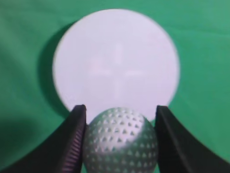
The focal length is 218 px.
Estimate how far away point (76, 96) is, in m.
0.216
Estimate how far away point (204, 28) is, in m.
0.214
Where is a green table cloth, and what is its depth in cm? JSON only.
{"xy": [216, 33], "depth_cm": 21.3}
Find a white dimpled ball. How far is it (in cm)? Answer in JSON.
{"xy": [121, 141], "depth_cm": 9.7}
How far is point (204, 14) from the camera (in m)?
0.212
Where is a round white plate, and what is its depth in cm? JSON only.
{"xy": [115, 62], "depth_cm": 21.3}
